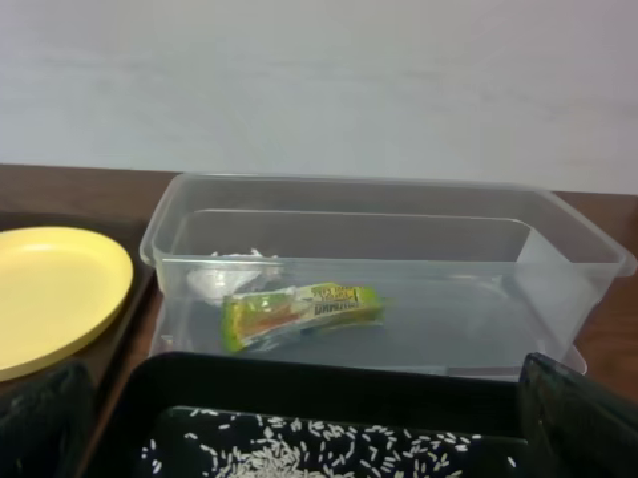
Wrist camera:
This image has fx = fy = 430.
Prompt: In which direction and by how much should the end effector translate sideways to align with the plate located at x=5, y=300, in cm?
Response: 24.1 centimetres left.

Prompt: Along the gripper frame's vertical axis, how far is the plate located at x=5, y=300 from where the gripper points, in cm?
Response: 12.3 centimetres down.

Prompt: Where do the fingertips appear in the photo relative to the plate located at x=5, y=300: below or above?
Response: Below.

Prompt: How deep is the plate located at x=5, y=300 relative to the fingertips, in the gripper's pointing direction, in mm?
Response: 226 millimetres.

